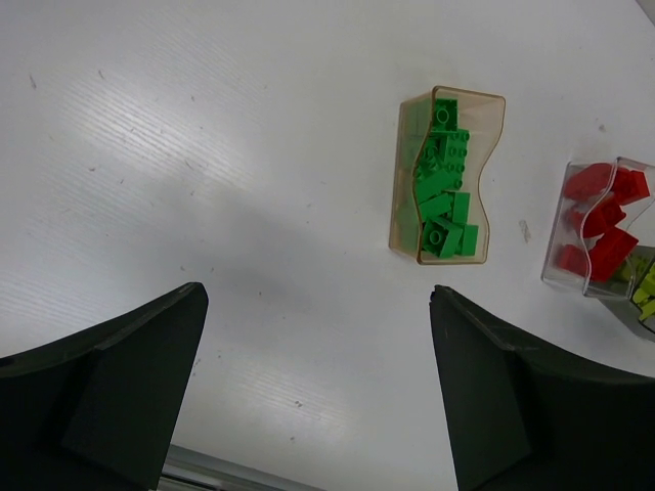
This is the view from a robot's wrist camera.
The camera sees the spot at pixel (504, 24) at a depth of 43 cm.
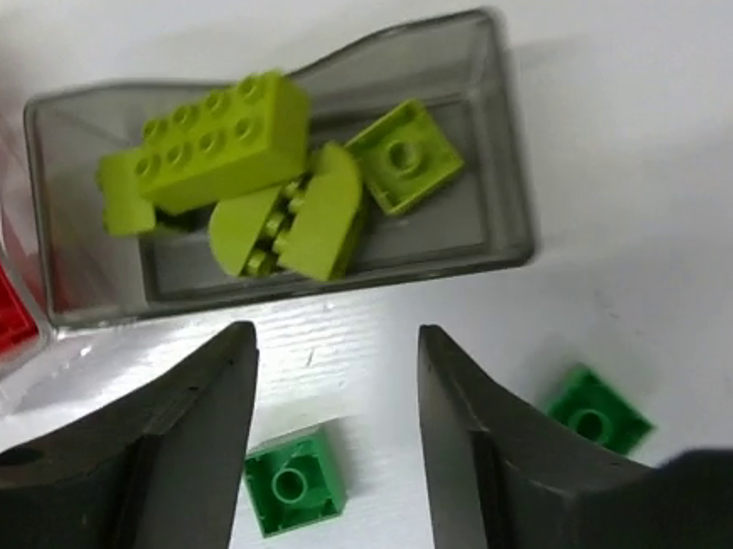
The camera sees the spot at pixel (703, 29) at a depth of 25 cm.
